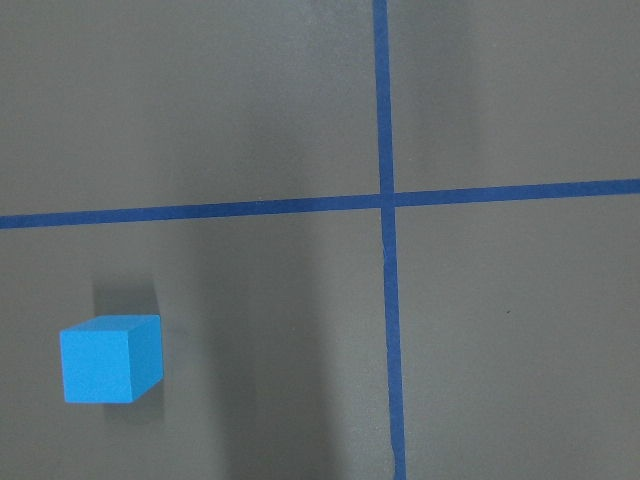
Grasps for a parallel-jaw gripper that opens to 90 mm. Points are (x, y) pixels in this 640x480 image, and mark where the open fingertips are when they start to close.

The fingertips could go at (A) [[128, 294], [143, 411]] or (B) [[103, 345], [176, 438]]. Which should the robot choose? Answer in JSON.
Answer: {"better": "A", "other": "finger_hits_object"}

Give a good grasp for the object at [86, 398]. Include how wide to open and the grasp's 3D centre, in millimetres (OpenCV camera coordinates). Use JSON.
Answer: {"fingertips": [[76, 313], [152, 404]], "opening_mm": 85, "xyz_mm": [-147, 86, 328]}

